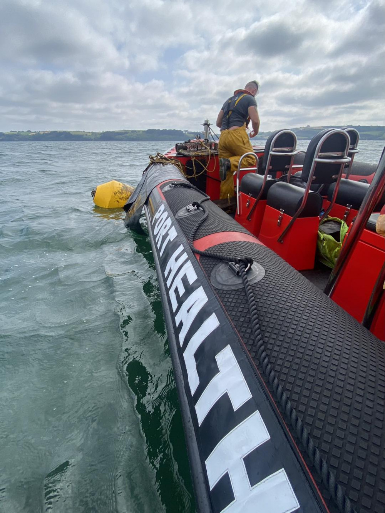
- hey which is further back, the boat seat at 303,200 or the standing man
- The standing man.
- What's the depth of the metal grab handle at 312,175 in this frame in cm?
- Around 246 cm.
- Estimate, in the real 3D scene, the distance from the yellow waterproof bib trousers at 234,153 to the green mesh bag at 330,240. Answer in cm.
- Around 241 cm.
- I'd like to know the distance between the black seat cushion at 293,200 and the boat seat at 303,200. Answer in cm.
- Around 12 cm.
- What's the straight distance from the metal grab handle at 312,175 over to the standing man at 236,134 in cm?
- Around 220 cm.
- How far is the point at 126,397 from the point at 382,417 in cm?
- Around 147 cm.
